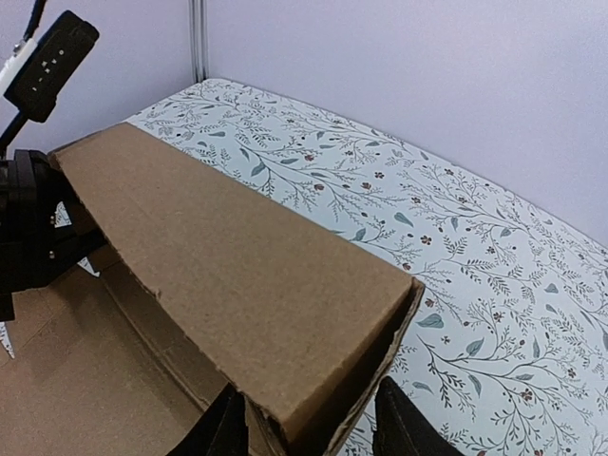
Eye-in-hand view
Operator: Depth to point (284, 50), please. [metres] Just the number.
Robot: 0.618
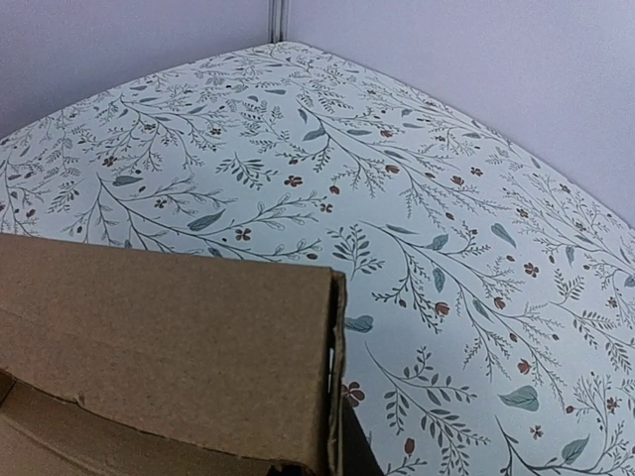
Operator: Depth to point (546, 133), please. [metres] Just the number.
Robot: 0.392
